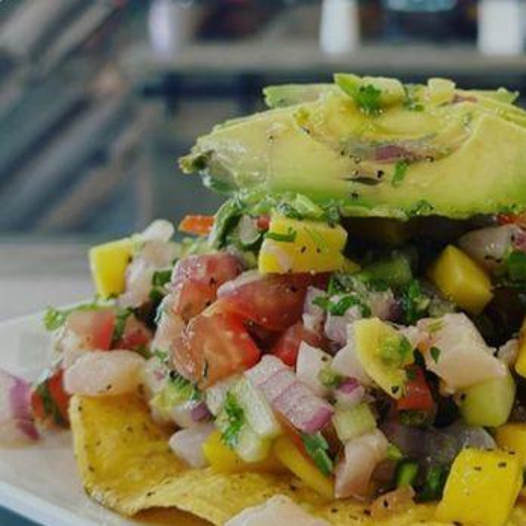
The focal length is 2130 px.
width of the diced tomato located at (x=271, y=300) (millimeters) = 13
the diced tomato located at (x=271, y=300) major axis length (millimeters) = 23
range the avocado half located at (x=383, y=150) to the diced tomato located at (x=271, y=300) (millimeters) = 43
